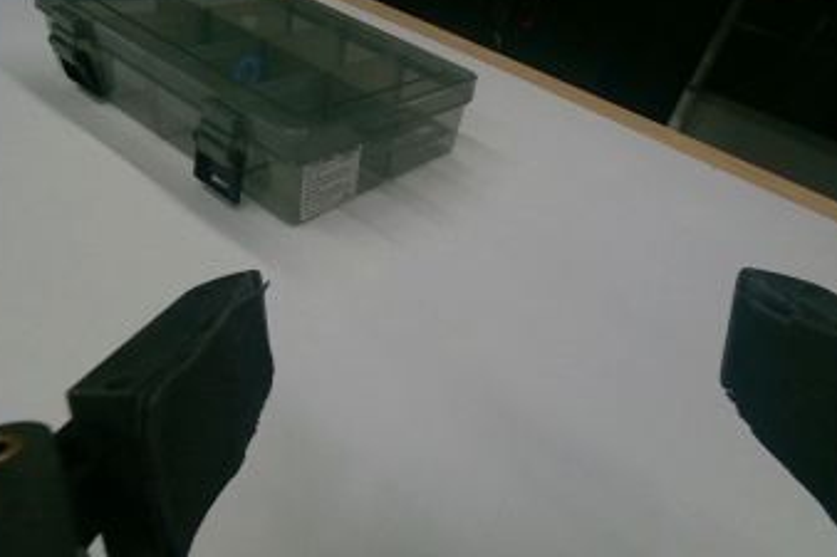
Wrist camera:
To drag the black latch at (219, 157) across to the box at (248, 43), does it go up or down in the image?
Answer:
up
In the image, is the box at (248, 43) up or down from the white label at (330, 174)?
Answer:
up
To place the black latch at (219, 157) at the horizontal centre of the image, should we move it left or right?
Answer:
right
